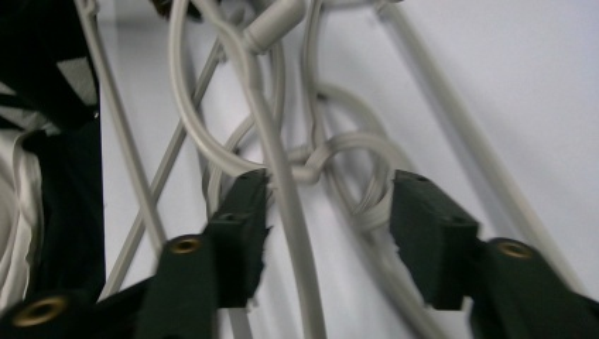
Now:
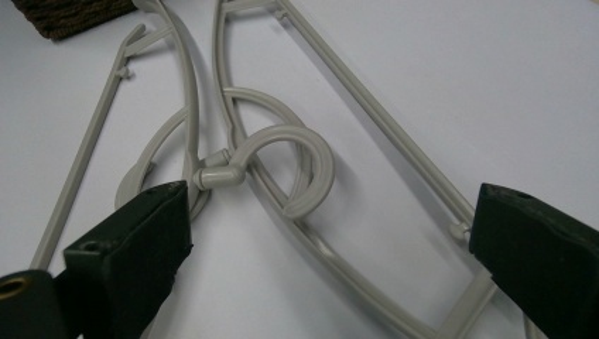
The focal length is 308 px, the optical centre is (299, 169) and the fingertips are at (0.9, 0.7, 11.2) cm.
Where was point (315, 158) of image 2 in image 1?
[391, 172]
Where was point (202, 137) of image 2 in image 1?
[284, 129]
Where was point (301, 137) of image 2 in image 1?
[380, 148]
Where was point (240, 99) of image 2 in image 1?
[325, 96]
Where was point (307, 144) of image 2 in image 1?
[385, 156]
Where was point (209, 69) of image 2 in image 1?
[298, 60]
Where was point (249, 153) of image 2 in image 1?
[327, 156]
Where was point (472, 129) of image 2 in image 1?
[578, 161]
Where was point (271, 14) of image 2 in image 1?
[370, 5]
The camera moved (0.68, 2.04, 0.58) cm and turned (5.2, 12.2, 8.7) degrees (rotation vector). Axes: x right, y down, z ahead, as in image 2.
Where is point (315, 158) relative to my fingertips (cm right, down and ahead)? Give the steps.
In image 1: (391, 172)
Lens distortion: small
Without the rotation = (391, 172) rotated by (-5.2, -12.2, -8.7) degrees = (325, 191)
Parallax in y = 191 - 158 = 33 px
Pixels from centre = 191 - 169 = 22 px
Depth = (focal length · move down - pixels from centre · move ahead) / parallax = (308 · 2.04 - 22 · 0.58) / 33 = (628.32 - 12.76) / 33 = 615.56 / 33 = 18.7 cm
Right of the camera = (x - centre x) · depth / focal length = (315 - 299) · 18.7 / 308 = 1.0 cm
Down from the camera = (y - centre y) · depth / focal length = (158 - 169) · 18.7 / 308 = -0.7 cm
From the fingertips = (right, down, depth) - fingertips = (1.0, -0.7, 18.7) - (0.9, 0.7, 11.2) = (0.1, -1.4, 7.5) cm
Would the fingertips close on that exact spot? no
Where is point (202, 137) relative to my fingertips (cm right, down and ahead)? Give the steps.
In image 1: (284, 129)
Lens distortion: small
Without the rotation = (284, 129) rotated by (-5.2, -12.2, -8.7) degrees = (213, 164)
Parallax in y = 164 - 137 = 27 px
Pixels from centre = 164 - 169 = -5 px
Depth = (focal length · move down - pixels from centre · move ahead) / parallax = (308 · 2.04 - (-5) · 0.58) / 27 = (628.32 - (-2.9)) / 27 = 631.22 / 27 = 23.4 cm
Right of the camera = (x - centre x) · depth / focal length = (202 - 299) · 23.4 / 308 = -7.4 cm
Down from the camera = (y - centre y) · depth / focal length = (137 - 169) · 23.4 / 308 = -2.4 cm
From the fingertips = (right, down, depth) - fingertips = (-7.4, -2.4, 23.4) - (0.9, 0.7, 11.2) = (-8.3, -3.1, 12.2) cm
Would the fingertips close on that exact spot? no
